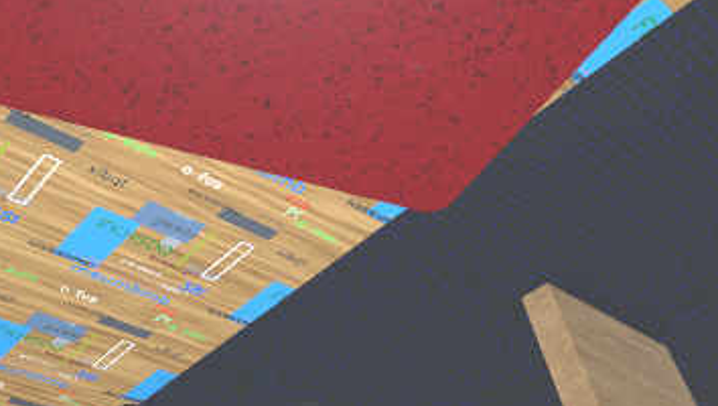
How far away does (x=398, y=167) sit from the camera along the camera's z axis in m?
0.52

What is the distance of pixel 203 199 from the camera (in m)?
0.51

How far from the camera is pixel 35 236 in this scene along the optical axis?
509 mm

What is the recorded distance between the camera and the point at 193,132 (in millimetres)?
461
